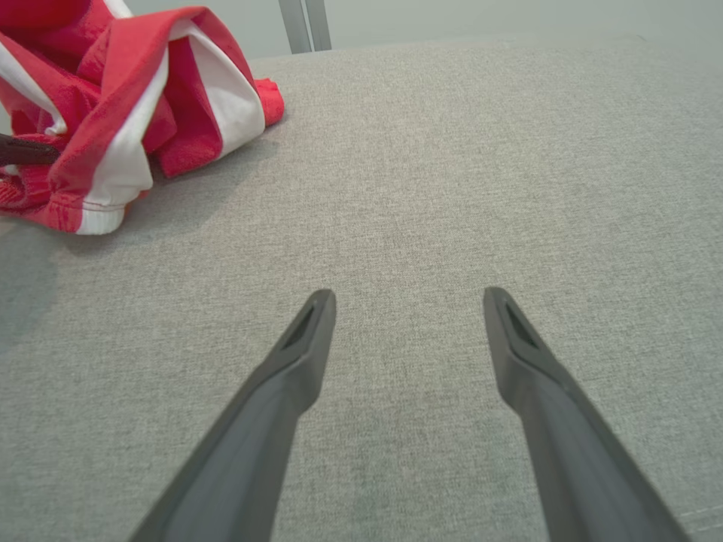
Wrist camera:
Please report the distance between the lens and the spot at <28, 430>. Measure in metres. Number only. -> 0.169
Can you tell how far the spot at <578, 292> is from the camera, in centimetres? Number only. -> 17.2
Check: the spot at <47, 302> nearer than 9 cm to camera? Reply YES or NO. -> NO
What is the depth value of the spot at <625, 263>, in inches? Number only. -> 7.0
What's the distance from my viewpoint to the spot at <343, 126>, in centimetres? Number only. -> 27.4
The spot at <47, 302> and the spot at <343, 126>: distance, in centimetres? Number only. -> 20.7
